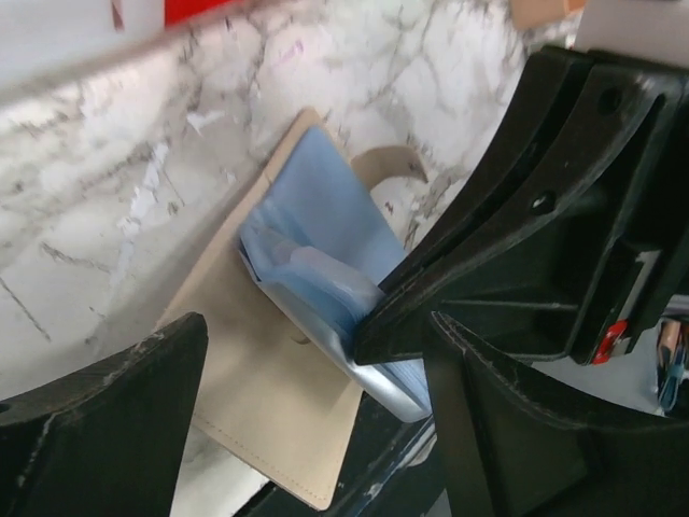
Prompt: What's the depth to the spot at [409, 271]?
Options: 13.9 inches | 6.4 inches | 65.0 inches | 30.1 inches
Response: 6.4 inches

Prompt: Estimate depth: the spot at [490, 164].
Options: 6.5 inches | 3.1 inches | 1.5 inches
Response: 6.5 inches

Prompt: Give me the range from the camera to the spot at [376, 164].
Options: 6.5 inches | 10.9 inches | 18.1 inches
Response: 10.9 inches

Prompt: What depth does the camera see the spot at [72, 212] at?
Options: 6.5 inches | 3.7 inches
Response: 6.5 inches

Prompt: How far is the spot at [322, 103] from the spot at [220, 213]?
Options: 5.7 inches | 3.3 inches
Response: 3.3 inches

